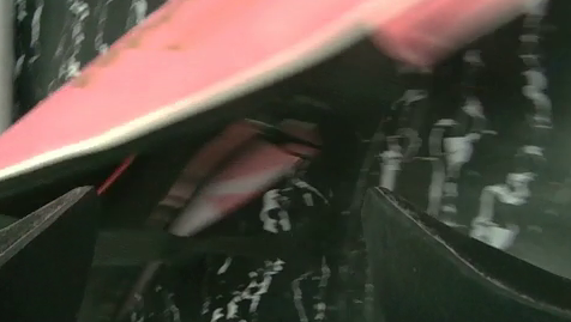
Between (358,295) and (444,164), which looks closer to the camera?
(444,164)

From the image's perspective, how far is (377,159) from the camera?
15.66 inches

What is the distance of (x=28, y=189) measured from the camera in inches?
8.93

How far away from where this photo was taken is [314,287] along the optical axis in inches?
16.82

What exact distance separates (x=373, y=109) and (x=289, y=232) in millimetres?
124

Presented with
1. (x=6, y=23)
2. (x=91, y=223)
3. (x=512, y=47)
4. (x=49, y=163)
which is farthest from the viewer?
(x=6, y=23)

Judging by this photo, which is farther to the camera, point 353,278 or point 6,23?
point 6,23

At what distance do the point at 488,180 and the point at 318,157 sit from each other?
12.8 centimetres

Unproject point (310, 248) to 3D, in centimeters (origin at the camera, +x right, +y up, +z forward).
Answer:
(1.9, -7.0, 42.9)

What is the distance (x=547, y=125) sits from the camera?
33.8cm

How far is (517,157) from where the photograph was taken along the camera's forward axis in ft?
1.14

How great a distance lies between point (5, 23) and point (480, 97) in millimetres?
581

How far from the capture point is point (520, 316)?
0.07 metres

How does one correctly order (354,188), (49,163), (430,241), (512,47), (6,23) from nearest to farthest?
(430,241) → (49,163) → (512,47) → (354,188) → (6,23)

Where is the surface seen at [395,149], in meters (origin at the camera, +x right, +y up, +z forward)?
(0.079, 0.009, 0.390)

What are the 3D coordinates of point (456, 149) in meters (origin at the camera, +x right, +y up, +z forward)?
(0.116, 0.009, 0.367)

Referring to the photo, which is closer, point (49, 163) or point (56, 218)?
point (56, 218)

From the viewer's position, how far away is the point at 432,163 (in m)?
0.38

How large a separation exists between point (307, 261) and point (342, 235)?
0.04m

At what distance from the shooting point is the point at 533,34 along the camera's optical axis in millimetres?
341

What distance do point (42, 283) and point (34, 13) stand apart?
640mm

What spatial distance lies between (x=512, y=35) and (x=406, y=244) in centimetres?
27.8

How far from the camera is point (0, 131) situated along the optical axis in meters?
0.63
